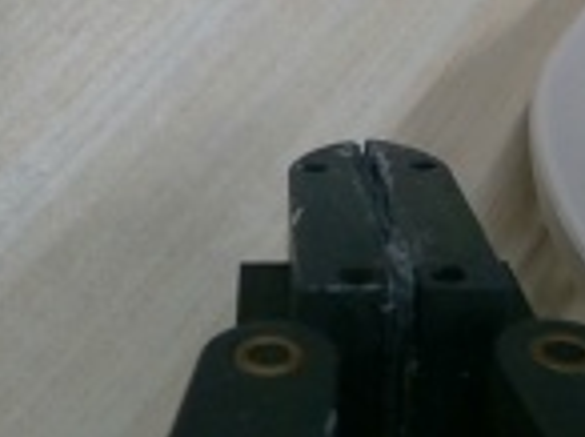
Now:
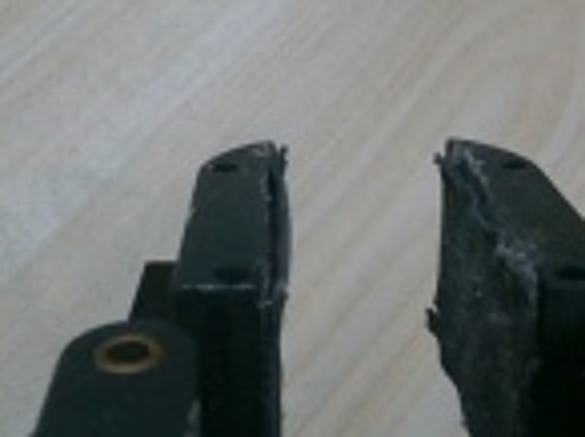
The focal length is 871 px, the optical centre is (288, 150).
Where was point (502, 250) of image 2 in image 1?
on the gripper
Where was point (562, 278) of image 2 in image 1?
on the gripper
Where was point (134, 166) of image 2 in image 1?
hidden
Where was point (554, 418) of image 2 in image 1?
on the gripper
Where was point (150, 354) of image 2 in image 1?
on the gripper
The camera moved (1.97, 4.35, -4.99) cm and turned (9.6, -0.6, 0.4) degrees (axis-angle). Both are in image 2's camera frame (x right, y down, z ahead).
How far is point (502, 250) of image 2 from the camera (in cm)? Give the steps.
In image 1: it moves with the camera, so can't triangulate
Depth ≈ 8.2 cm
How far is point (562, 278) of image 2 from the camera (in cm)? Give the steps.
In image 1: it moves with the camera, so can't triangulate
Depth ≈ 7.5 cm
